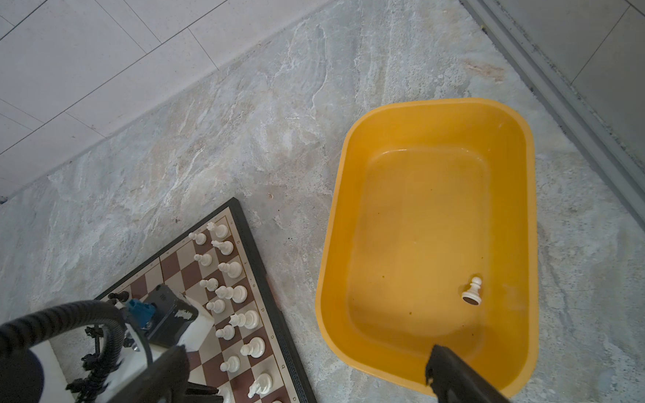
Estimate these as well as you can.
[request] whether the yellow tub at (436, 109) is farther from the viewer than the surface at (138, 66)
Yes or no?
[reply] No.
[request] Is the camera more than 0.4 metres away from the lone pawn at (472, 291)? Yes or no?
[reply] No.
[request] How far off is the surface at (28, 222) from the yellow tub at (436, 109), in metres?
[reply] Approximately 0.872 metres.
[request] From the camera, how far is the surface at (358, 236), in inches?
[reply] Approximately 11.9 inches.
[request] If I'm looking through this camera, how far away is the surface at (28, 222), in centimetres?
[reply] Approximately 53.9 centimetres.
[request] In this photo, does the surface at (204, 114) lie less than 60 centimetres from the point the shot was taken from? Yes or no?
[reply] Yes.
